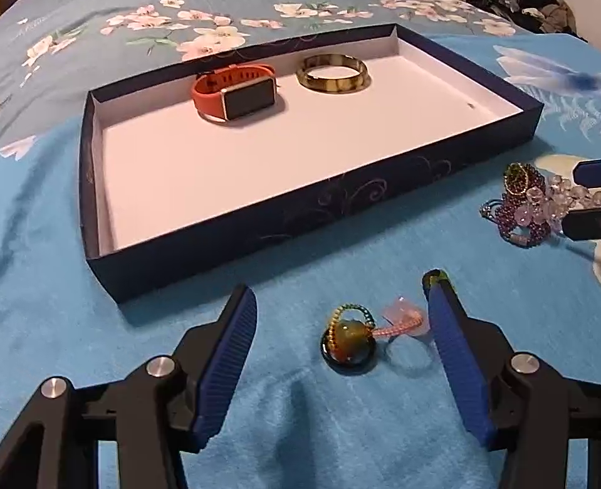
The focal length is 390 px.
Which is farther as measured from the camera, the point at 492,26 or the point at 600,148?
the point at 492,26

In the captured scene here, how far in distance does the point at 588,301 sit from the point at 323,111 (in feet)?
0.718

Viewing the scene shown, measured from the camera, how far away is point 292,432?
13.2 centimetres

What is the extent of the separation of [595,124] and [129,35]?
65.0 cm

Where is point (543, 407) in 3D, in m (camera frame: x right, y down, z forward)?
(0.046, 0.034, 0.061)

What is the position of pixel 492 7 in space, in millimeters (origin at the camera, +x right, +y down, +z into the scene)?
(855, -1053, 1337)

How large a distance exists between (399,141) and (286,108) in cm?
9.0

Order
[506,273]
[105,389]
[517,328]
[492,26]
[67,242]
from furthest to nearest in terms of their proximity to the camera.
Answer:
[492,26] → [67,242] → [506,273] → [517,328] → [105,389]

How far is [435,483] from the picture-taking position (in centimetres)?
11.4

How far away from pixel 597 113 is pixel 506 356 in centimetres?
34.5

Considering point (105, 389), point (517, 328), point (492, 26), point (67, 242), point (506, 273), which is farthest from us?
point (492, 26)

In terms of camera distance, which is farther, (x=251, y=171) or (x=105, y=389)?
(x=251, y=171)

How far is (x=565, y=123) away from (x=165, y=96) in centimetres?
34.1

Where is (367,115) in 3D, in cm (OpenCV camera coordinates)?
(4.9, -9.5, 26.9)

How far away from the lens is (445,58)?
295 millimetres

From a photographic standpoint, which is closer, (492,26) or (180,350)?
(180,350)

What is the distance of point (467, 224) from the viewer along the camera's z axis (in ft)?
0.643

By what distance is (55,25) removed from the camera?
676mm

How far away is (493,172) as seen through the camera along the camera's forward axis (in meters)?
0.223

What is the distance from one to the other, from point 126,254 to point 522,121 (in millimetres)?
250

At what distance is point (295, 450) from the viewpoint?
0.127m

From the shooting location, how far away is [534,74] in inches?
12.68

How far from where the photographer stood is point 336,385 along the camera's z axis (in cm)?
14.4
